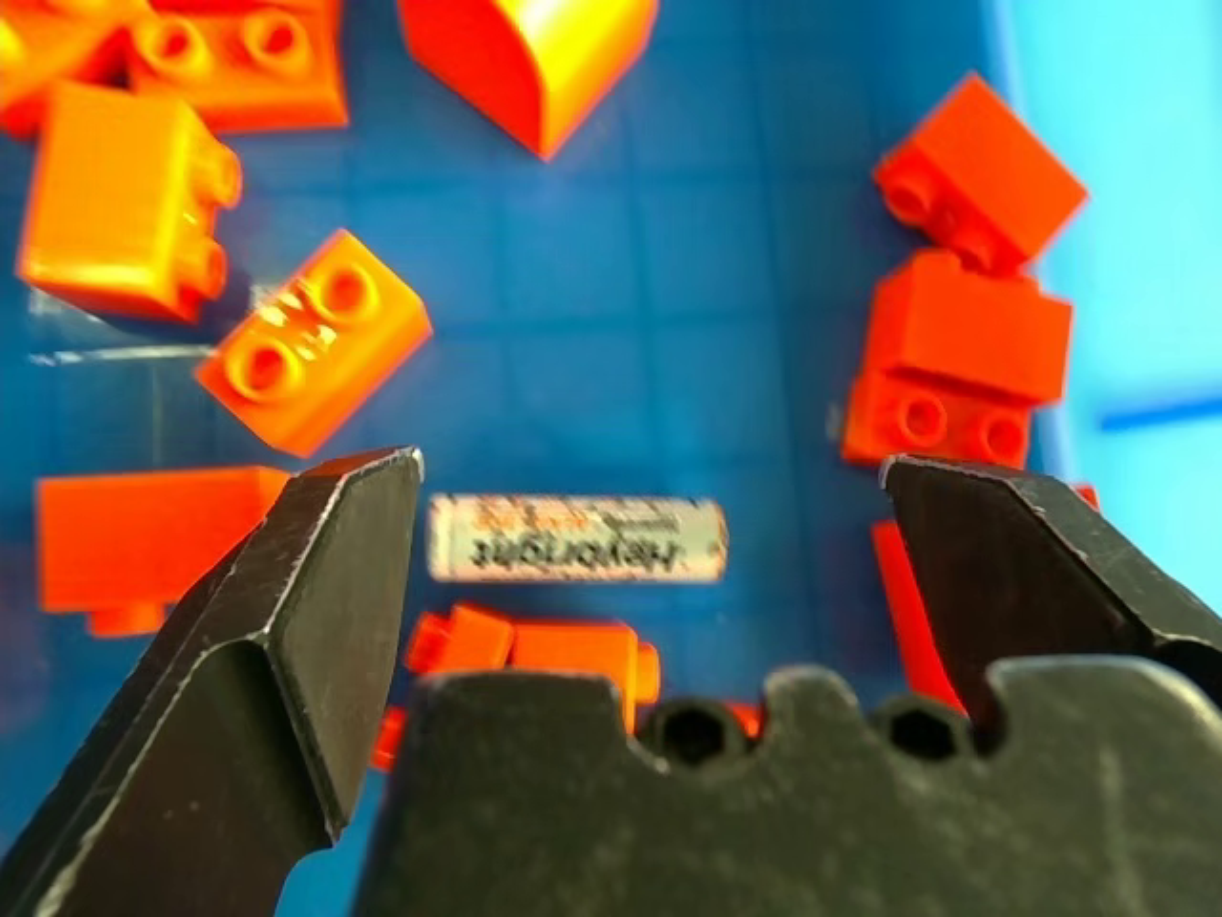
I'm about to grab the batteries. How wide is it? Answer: Approx. 0.5 in.
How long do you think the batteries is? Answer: Approx. 1.9 in.
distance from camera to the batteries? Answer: Approx. 4.7 in.
